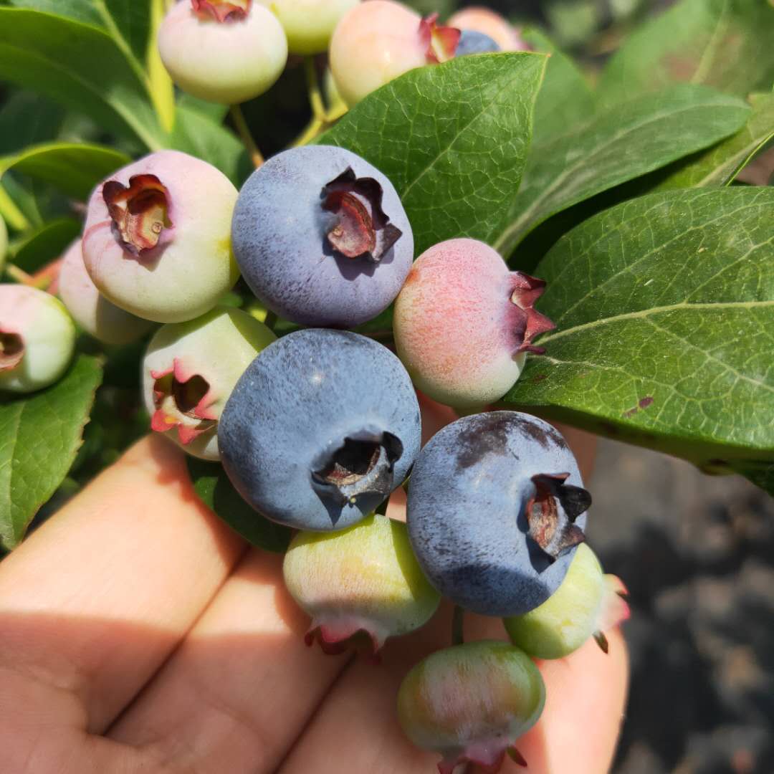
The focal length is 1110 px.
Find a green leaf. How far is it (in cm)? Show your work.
Location: (619, 150)
Opposite edges: (494, 241), (733, 97)
Span in the image = sqrt((733 - 494)^2 + (241 - 97)^2) = 279 px
True span ≈ 3.1 cm
Depth = focal length * true span / span in the image = 1110 * 3.1 / 279 = 12.3 cm
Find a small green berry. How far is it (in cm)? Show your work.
Location: (358, 583)
Opposite edges: (282, 568), (438, 599)
Span in the image = sqrt((438 - 282)^2 + (599 - 568)^2) = 159 px
True span ≈ 1.5 cm
Depth = focal length * true span / span in the image = 1110 * 1.5 / 159 = 10.5 cm
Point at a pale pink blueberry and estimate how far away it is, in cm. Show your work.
Location: (466, 322)
Opposite edges: (465, 408), (468, 239)
Span in the image = sqrt((468 - 465)^2 + (408 - 239)^2) = 169 px
True span ≈ 1.6 cm
Depth = focal length * true span / span in the image = 1110 * 1.6 / 169 = 10.5 cm
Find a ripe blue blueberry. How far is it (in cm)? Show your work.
Location: (319, 429)
Opposite edges: (251, 504), (390, 352)
Span in the image = sqrt((390 - 251)^2 + (504 - 352)^2) = 206 px
True span ≈ 1.8 cm
Depth = focal length * true span / span in the image = 1110 * 1.8 / 206 = 9.7 cm
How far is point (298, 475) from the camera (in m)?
0.097
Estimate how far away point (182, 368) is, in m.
0.107
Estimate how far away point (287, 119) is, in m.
0.159
